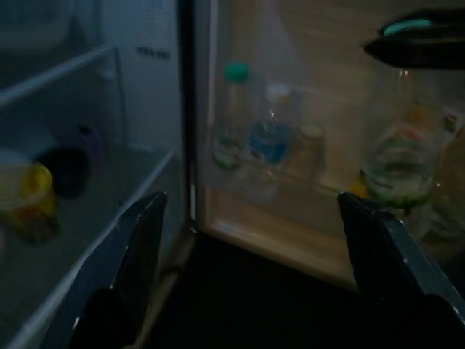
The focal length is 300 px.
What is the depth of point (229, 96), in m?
0.416
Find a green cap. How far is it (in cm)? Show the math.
Location: (236, 72)
Opposite edges: (224, 72), (248, 72)
Span in the image = 248 - 224 = 24 px
Physical span: about 3.1 cm
Depth = focal length * physical span / span in the image = 300 * 3.1 / 24 = 38.8 cm
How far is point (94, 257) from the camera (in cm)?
7.2
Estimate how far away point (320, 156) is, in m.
0.454
